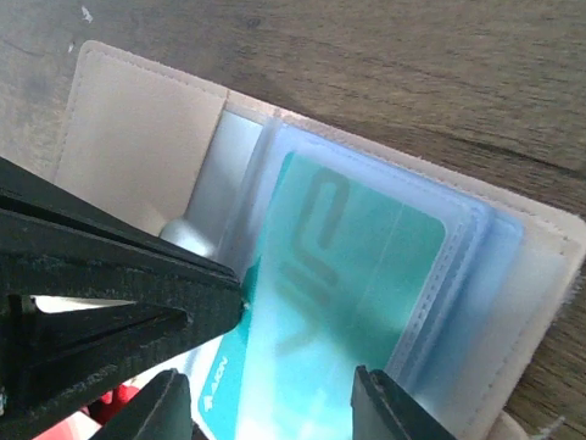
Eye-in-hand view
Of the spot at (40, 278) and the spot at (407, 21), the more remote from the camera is the spot at (407, 21).
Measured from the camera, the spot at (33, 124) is 26 centimetres away.
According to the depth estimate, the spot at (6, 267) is 9 centimetres from the camera.
